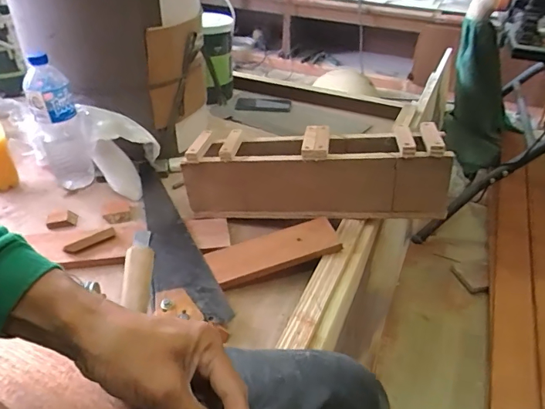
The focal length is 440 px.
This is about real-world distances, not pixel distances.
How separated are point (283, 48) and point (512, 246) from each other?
169.3 centimetres

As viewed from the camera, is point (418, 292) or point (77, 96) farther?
point (418, 292)

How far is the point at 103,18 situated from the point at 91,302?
0.634 m

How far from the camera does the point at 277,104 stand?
4.143 feet

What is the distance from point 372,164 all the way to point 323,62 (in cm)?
184.7

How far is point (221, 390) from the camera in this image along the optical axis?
0.325 m

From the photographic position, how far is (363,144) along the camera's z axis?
0.759 metres

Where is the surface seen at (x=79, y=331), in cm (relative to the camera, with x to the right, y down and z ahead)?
(-13.8, 9.1, 31.1)

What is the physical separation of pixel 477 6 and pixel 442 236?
72.4 cm

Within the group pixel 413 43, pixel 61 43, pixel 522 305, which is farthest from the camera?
pixel 413 43

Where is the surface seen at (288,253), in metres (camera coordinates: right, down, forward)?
(0.025, 0.077, 0.684)

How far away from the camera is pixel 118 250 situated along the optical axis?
71.9 centimetres

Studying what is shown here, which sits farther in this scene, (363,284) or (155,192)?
(155,192)

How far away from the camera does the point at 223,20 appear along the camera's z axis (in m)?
1.214

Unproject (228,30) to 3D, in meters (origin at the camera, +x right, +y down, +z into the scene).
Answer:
(-0.116, -0.454, 1.138)

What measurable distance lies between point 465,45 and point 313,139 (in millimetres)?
969

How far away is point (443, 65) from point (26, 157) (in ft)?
4.430

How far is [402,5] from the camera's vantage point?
6.336 feet

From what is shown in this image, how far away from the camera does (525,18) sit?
120.1 centimetres

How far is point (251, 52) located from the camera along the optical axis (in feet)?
8.281

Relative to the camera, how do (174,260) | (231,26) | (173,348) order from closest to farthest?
(173,348), (174,260), (231,26)

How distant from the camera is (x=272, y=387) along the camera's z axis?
1.304ft
